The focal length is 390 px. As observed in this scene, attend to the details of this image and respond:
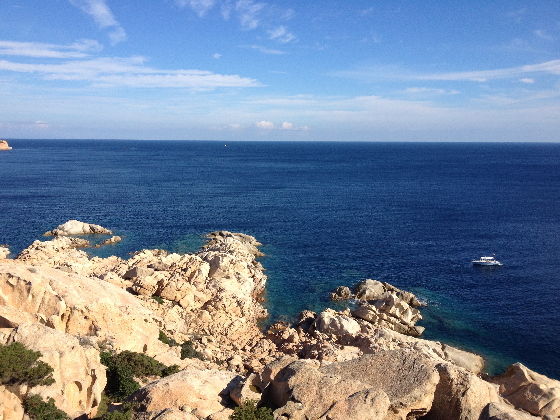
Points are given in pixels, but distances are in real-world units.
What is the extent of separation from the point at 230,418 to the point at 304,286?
155 ft

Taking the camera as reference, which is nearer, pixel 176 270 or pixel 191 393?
pixel 191 393

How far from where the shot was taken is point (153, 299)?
51.8 meters

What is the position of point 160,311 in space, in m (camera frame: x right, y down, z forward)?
(-15.21, 12.96, 49.03)

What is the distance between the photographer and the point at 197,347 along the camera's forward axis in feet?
141

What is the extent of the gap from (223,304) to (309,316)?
1231 centimetres

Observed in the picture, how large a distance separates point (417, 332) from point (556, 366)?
1600 centimetres

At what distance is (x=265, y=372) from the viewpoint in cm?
2542

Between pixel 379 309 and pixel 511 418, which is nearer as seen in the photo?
pixel 511 418

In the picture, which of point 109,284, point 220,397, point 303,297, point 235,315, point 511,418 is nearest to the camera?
point 511,418

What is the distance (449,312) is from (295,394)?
4441cm

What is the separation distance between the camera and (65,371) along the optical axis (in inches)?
929

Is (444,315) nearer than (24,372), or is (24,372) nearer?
(24,372)

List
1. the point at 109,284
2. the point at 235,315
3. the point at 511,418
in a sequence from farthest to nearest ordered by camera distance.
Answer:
the point at 235,315 > the point at 109,284 > the point at 511,418

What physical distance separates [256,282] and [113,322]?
3265 centimetres

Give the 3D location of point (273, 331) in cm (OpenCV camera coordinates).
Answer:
(-94, 1634, 5200)

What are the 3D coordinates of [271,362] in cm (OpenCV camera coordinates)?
(-61, 1074, 2714)

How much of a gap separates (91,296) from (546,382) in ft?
131

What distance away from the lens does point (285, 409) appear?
22203mm

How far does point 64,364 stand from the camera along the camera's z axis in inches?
936

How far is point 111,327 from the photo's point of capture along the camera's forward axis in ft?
110

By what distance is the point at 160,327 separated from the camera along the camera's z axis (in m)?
43.9

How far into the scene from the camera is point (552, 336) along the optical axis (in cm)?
5178
